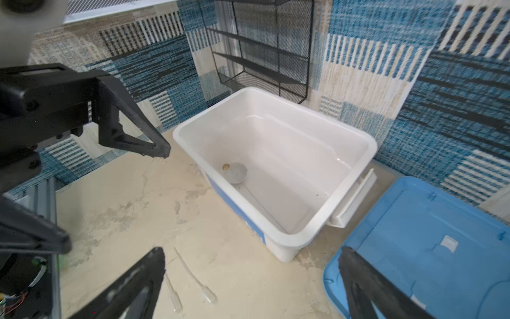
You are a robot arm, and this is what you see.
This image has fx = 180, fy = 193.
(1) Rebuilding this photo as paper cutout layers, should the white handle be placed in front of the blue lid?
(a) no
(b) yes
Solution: (b) yes
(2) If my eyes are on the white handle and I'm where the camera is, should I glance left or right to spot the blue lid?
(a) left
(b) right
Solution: (b) right
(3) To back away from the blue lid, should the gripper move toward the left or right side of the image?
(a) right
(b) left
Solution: (b) left
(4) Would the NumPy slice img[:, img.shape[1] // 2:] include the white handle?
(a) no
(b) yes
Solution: (b) yes
